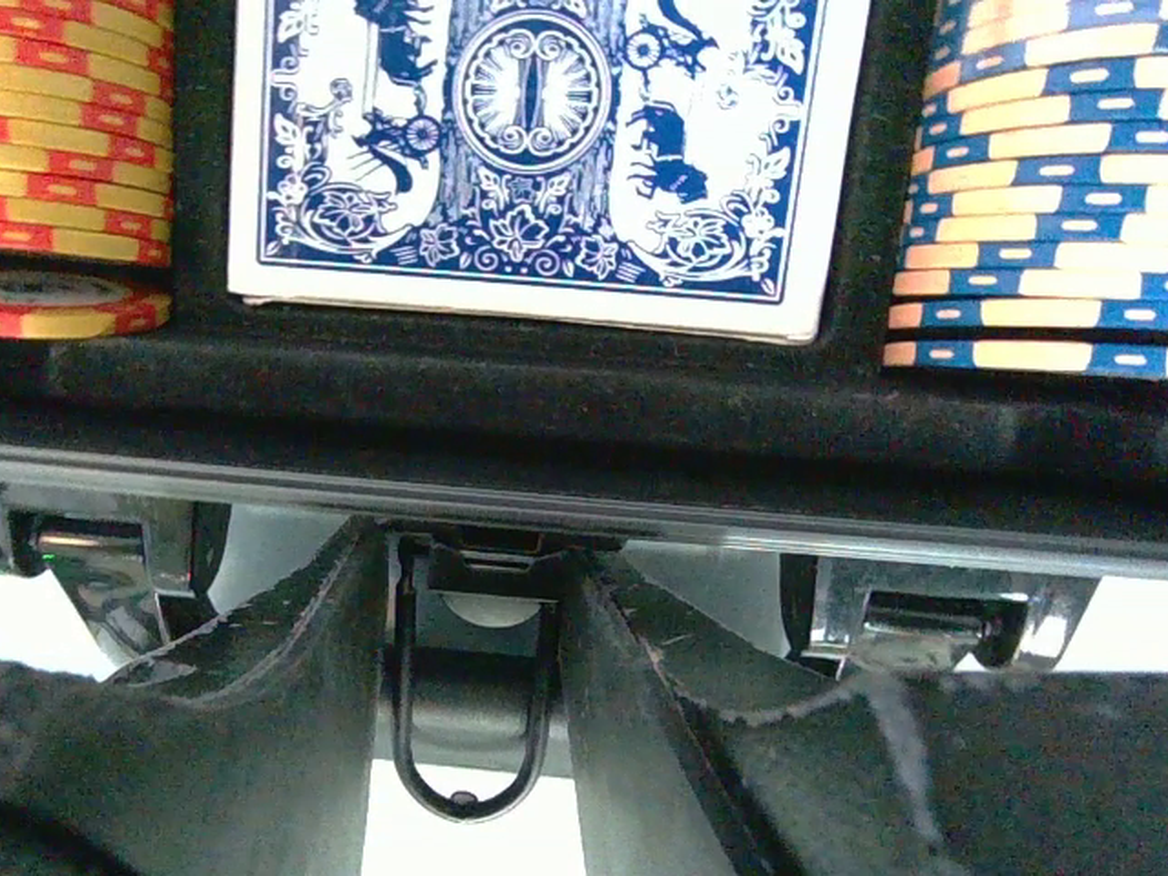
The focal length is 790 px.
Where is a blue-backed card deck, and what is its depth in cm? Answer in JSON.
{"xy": [548, 159], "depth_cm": 10.7}
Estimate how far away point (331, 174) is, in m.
0.109
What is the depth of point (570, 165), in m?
0.107
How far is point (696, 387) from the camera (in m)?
0.103
